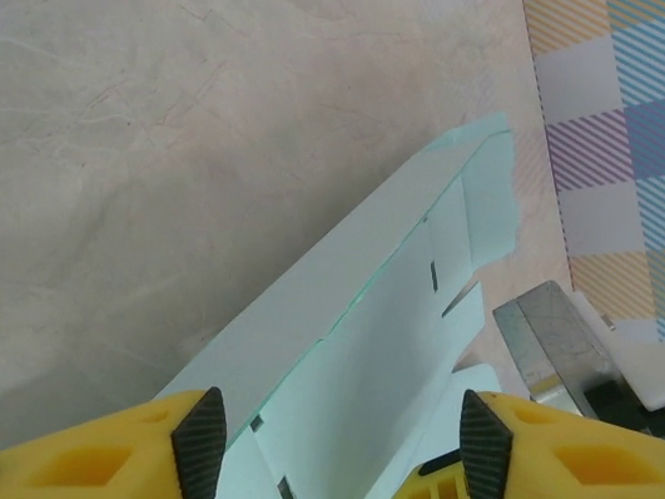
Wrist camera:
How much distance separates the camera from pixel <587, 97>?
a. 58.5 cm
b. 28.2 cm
a
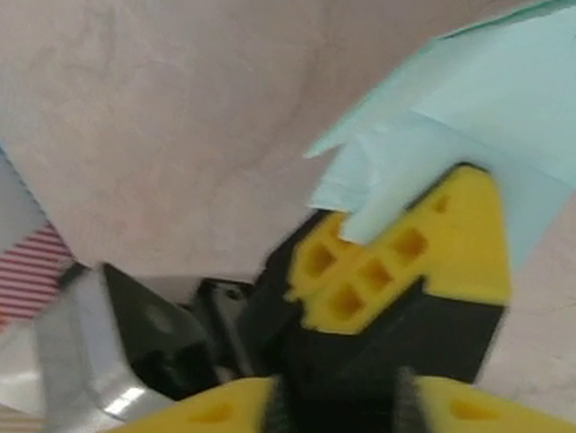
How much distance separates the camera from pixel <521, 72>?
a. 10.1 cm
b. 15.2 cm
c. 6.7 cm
b
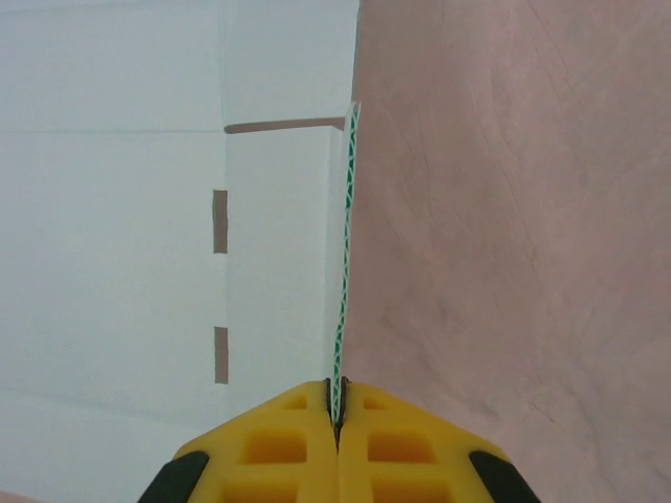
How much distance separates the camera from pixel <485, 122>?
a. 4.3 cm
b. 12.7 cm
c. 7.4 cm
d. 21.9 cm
d
